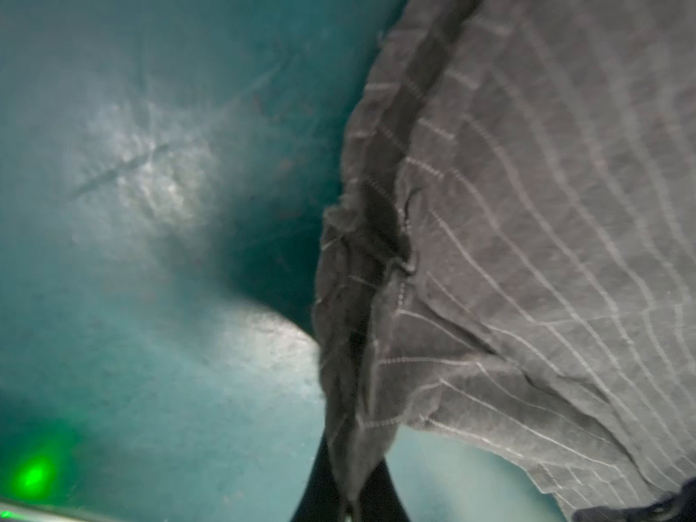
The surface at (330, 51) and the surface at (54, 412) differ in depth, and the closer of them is the surface at (330, 51).
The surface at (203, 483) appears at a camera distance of 12.4 centimeters.
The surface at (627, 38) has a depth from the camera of 6.4 centimeters.
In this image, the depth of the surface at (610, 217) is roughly 9.0 centimeters.
